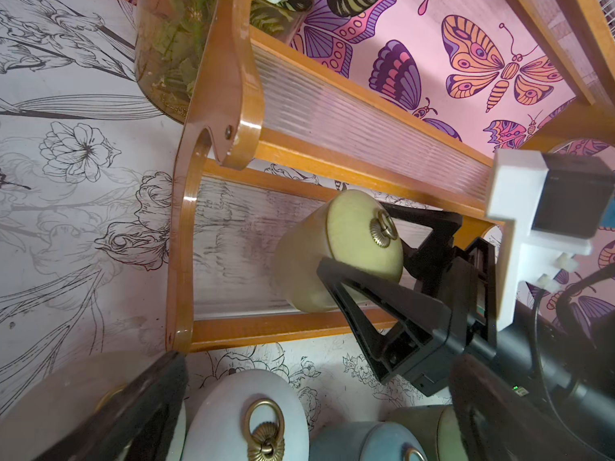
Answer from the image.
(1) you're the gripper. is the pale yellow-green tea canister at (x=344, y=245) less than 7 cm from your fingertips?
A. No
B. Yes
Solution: A
